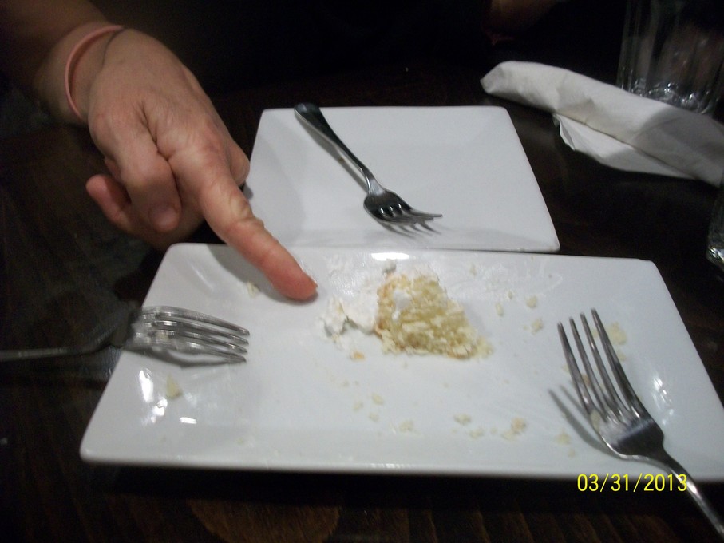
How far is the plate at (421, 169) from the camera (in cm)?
46.7
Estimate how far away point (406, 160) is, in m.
0.457
